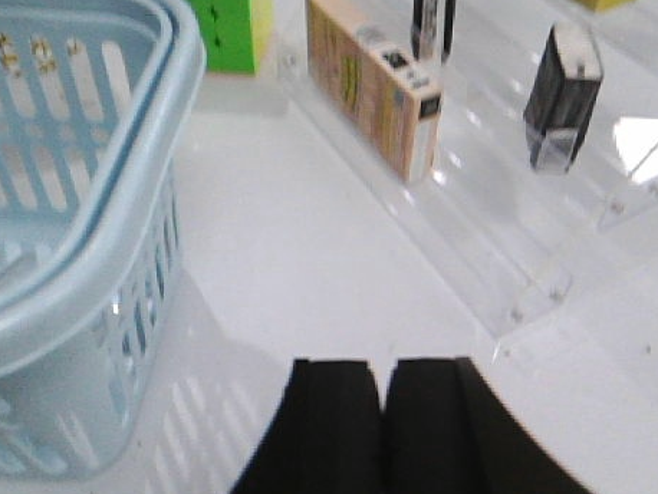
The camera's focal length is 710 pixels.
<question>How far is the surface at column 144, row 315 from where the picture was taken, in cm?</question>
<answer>Roughly 38.1 cm.</answer>
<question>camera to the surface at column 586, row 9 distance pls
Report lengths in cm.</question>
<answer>The depth is 42.0 cm.</answer>
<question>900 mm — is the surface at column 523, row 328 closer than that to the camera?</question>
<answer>yes</answer>
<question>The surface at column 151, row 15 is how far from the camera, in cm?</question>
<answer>34.4 cm, roughly.</answer>
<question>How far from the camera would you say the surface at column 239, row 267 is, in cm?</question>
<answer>Estimated at 47.3 cm.</answer>
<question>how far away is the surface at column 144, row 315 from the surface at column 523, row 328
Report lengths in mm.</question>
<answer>roughly 229 mm</answer>
